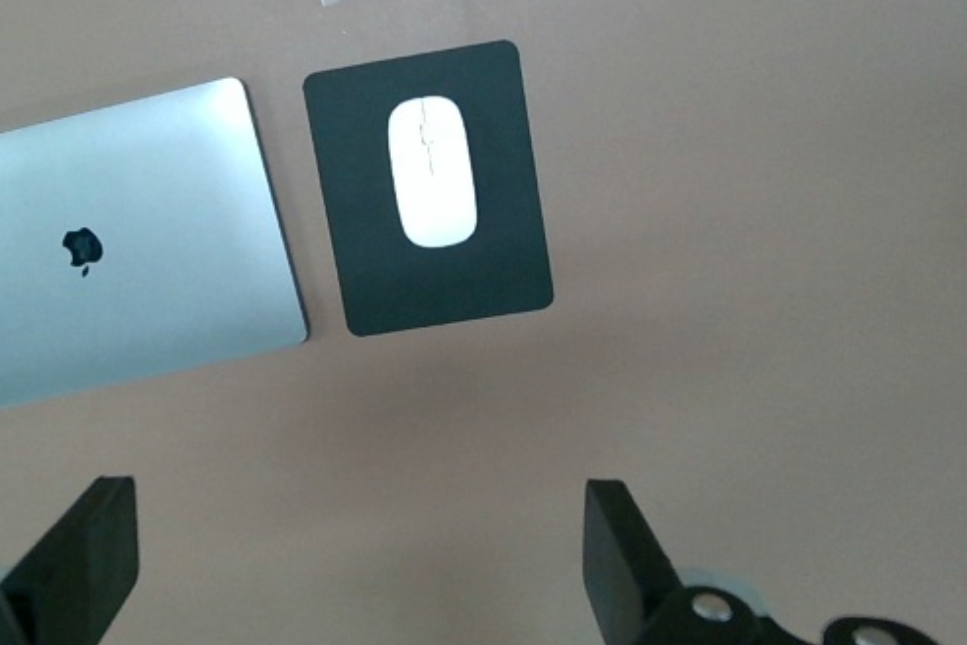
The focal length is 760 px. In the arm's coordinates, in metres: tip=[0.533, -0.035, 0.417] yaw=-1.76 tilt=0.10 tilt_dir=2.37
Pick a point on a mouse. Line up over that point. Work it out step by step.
Mouse: pixel (432, 173)
Spot straight below the gripper: (426, 198)
Gap right in the image ≈ 0.005 m
Gap up in the image ≈ 0.019 m
Image right, in the arm's axes = (cos(yaw), sin(yaw)) = (cos(-1.76), sin(-1.76)) = (-0.188, -0.982)
Image up, in the arm's axes = (-sin(yaw), cos(yaw)) = (0.982, -0.188)
Move = gap right × image right + gap up × image up = 0.005 × (-0.188, -0.982) + 0.019 × (0.982, -0.188) = (0.018, -0.008) m
Target = tip + move = (0.533, -0.035) + (0.018, -0.008) = (0.551, -0.043) m
Distance to move = √(0.018² + (-0.008)²) = 0.01970 m
Lined up before the move (within 0.02 m)? 0.01970 < 0.02, so yes
